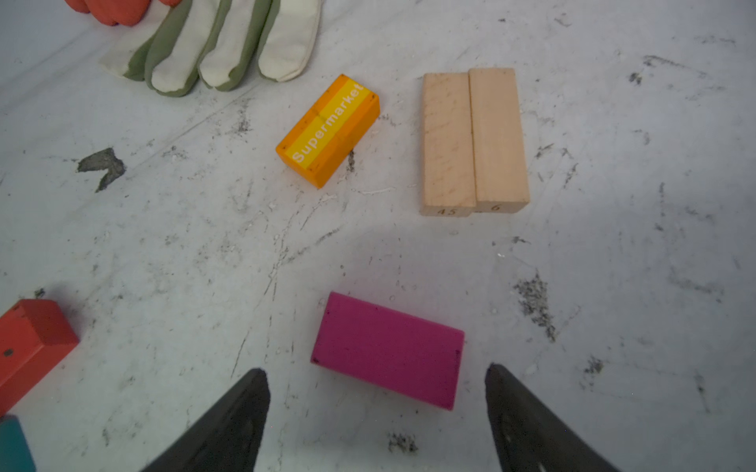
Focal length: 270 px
Question: Leave the rightmost of the two items and take the other. Which one gets taken, the tan bare-wood block near column 447, row 125 or the orange block near column 313, row 150?
[A] the tan bare-wood block [B] the orange block
Answer: B

Question: To slide the tan bare-wood block near column 447, row 125 away from the orange block near column 313, row 150, which way do I push it, right or left, from the camera's view?
[A] right [B] left
Answer: A

